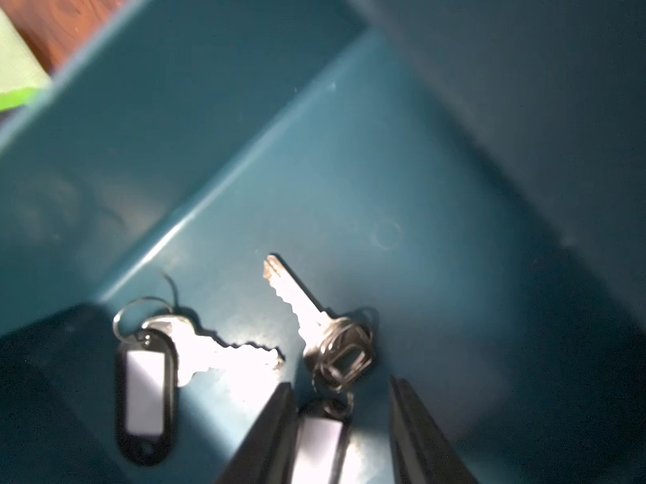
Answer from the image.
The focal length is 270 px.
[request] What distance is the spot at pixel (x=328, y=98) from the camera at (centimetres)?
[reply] Approximately 11.0 cm.
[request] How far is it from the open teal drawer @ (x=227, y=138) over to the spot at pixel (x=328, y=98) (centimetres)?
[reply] The distance is about 4.3 cm.
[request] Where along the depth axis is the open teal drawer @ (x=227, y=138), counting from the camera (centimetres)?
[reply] The camera is 9.7 cm from the open teal drawer @ (x=227, y=138).
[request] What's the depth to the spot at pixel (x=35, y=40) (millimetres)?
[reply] Around 193 mm.
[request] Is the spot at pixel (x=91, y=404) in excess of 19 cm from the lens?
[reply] nope
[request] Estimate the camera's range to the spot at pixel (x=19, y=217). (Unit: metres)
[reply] About 0.068 m.
